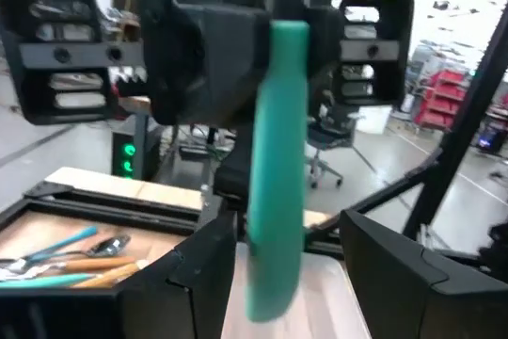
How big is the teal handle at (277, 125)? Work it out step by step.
Real size ≈ 9.3 cm
Opposite edges: (273, 320), (280, 20)
Apparent size = √((280 − 273)² + (320 − 20)²) = 300 px
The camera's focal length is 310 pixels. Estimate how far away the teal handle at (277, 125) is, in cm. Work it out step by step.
Distance = focal length × real size ÷ apparent size = 310 × 9.3 ÷ 300 = 9.6 cm
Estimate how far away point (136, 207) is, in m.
0.62
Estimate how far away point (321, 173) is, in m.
3.49
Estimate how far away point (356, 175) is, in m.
3.69
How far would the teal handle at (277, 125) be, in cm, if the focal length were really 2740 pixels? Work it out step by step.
Distance = focal length × real size ÷ apparent size = 2740 × 9.3 ÷ 300 = 84.9 cm
